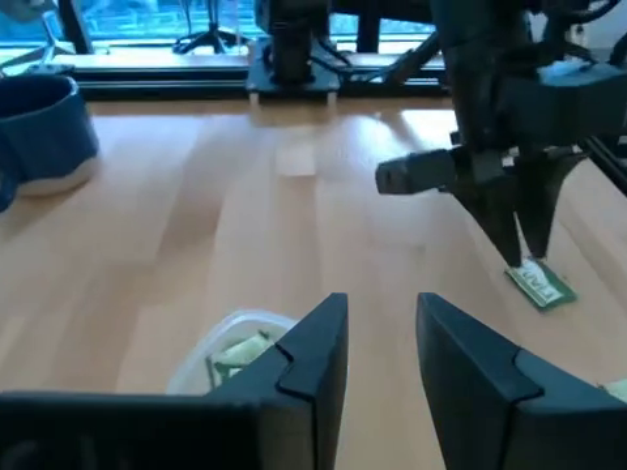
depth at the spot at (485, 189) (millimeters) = 276
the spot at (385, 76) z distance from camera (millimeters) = 613
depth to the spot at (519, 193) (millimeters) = 294
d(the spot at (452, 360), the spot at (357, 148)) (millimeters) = 459
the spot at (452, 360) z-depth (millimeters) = 77
